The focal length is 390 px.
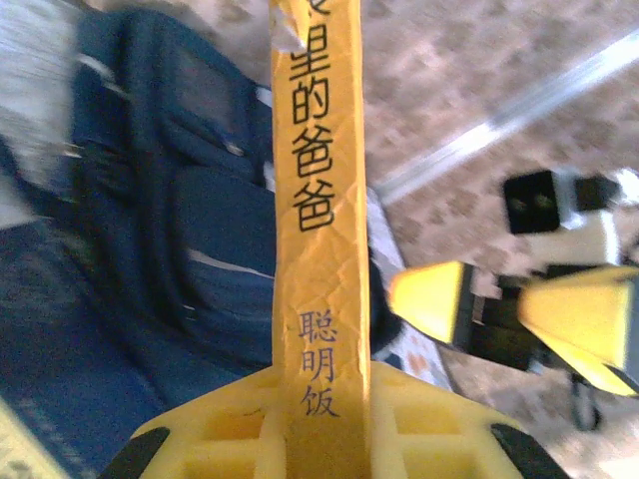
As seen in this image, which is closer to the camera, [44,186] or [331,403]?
[331,403]

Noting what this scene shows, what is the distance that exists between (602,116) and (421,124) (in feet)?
1.096

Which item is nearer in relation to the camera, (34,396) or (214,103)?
(34,396)

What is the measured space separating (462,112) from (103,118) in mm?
688

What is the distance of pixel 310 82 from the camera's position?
0.064 meters

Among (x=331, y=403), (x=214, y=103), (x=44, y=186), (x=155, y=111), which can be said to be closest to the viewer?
(x=331, y=403)

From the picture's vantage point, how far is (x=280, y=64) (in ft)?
0.215

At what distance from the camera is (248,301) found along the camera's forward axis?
30.3cm

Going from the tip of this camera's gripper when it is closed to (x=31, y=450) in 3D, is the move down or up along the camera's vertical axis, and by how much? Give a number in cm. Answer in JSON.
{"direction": "down", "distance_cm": 7.2}

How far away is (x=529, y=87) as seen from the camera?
0.774m

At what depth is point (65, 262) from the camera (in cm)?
25.5

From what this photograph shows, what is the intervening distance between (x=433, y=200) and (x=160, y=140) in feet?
2.265

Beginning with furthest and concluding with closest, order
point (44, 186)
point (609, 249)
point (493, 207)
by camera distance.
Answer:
point (493, 207) → point (44, 186) → point (609, 249)

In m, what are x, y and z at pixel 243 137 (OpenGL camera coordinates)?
(-0.091, 0.117, -0.443)

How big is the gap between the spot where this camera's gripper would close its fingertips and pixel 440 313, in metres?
0.188

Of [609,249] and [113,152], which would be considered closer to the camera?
[609,249]

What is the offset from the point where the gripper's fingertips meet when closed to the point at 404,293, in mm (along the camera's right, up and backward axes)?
(52, -1, -161)

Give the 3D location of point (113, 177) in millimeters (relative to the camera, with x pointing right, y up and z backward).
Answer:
(-157, 47, -288)

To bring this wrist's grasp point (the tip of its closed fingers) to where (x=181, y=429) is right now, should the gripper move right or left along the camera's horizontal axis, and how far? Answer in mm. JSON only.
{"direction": "left", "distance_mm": 25}

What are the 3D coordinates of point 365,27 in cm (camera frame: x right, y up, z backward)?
(6.1, 30.2, -54.8)

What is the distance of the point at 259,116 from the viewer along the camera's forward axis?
0.483 metres

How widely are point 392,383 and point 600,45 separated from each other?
90.0 centimetres

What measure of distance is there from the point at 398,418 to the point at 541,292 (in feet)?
0.382

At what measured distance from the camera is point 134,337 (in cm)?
25.1

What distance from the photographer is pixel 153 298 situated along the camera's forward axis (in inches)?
10.55

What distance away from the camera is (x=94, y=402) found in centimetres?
22.8

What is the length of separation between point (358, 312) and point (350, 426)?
1.7cm
